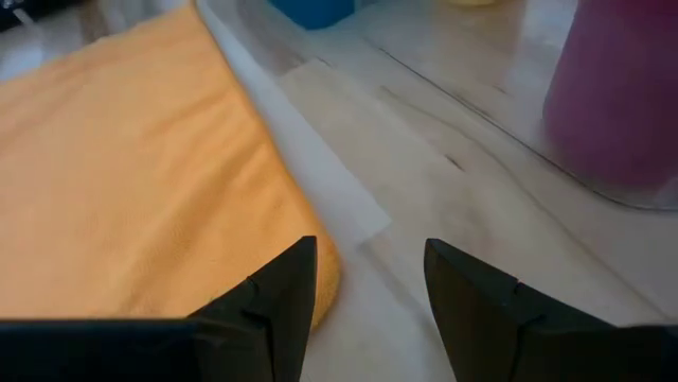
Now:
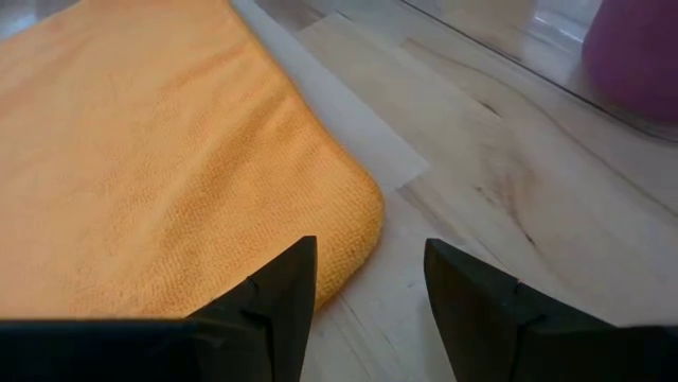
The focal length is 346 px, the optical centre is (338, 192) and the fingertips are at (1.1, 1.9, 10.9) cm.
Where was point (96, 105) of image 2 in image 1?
[84, 150]
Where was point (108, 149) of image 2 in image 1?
[92, 193]
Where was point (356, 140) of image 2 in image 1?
[323, 193]
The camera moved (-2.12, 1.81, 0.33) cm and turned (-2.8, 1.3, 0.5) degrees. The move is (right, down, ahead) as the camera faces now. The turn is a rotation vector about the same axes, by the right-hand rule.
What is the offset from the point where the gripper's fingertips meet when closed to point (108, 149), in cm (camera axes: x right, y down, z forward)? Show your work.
In image 1: (92, 193)
Lens distortion: small
Without the rotation = (92, 193) rotated by (2.8, -1.3, -0.5) degrees = (80, 178)
Parallax in y = 178 − 149 = 29 px
Pixels from centre = 178 − 192 = -14 px
Depth = (focal length × move down − pixels from centre × move ahead) / parallax = (346 × 1.81 − (-14) × 0.33) / 29 = (626.26 − (-4.62)) / 29 = 630.88 / 29 = 21.8 cm
Right of the camera ≈ -14.7 cm
Down from the camera ≈ -2.7 cm
From the fingertips = (right, down, depth) − fingertips = (-14.7, -2.7, 21.8) − (1.1, 1.9, 10.9) = (-15.8, -4.6, 10.9) cm
If I closed now, would that point be between the fingertips? no
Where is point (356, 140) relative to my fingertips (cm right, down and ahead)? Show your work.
In image 1: (323, 193)
Lens distortion: small
Without the rotation = (323, 193) rotated by (2.8, -1.3, -0.5) degrees = (315, 176)
Parallax in x = 315 − 356 = -41 px
Pixels from centre = 315 − 338 = -23 px
Depth = (focal length × move right − pixels from centre × move ahead) / parallax = (346 × (-2.12) − (-23) × 0.33) / (-41) = (-733.52 − (-7.59)) / (-41) = -725.93 / (-41) = 17.7 cm
Right of the camera = (x − centre x) × depth / focal length = (356 − 338) × 17.7 / 346 = 0.9 cm
Down from the camera = (y − centre y) × depth / focal length = (140 − 192) × 17.7 / 346 = -2.7 cm
From the fingertips = (right, down, depth) − fingertips = (0.9, -2.7, 17.7) − (1.1, 1.9, 10.9) = (-0.2, -4.6, 6.8) cm
If I closed now, would that point be between the fingertips? no
